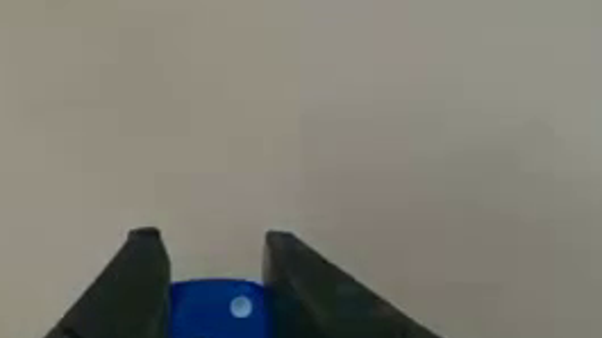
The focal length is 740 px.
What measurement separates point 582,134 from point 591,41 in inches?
0.58

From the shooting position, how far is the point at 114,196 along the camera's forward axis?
0.455 feet

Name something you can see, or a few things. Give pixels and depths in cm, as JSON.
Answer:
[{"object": "small blue die", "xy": [216, 332], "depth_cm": 9.5}]

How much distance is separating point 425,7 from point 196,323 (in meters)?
0.069

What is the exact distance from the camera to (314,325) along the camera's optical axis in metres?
0.080

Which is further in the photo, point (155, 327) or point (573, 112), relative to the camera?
point (573, 112)

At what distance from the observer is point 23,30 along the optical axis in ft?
0.475

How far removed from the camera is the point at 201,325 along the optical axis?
94 mm

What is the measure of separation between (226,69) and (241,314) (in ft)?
0.182

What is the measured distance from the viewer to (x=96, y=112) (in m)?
0.140

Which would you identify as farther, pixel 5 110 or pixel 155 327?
pixel 5 110

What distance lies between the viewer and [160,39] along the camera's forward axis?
13.9 centimetres

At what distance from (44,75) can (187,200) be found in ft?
0.132

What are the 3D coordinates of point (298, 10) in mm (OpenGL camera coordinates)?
(-1, 29, -135)

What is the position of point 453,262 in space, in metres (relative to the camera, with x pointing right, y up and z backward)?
(0.024, -0.015, -0.128)

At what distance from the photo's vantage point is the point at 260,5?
13.6cm

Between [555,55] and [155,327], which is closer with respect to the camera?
[155,327]

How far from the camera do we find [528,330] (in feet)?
0.410
